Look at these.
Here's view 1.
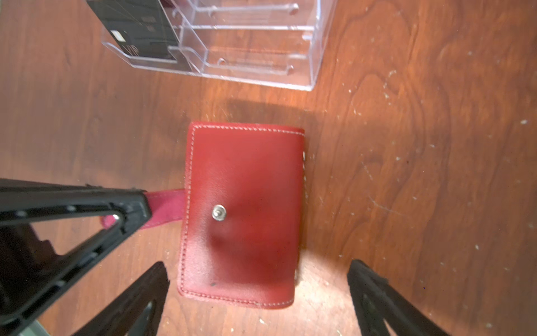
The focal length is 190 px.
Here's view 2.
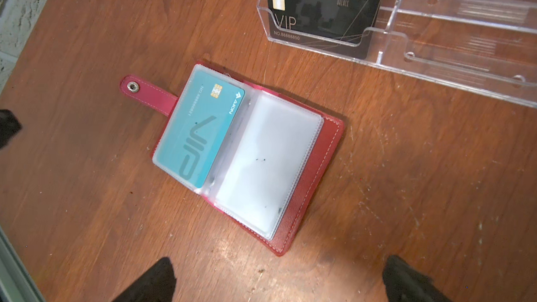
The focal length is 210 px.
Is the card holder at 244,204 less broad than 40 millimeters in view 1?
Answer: no
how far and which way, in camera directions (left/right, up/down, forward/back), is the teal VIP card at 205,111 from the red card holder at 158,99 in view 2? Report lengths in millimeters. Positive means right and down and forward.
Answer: 60, 17, -35
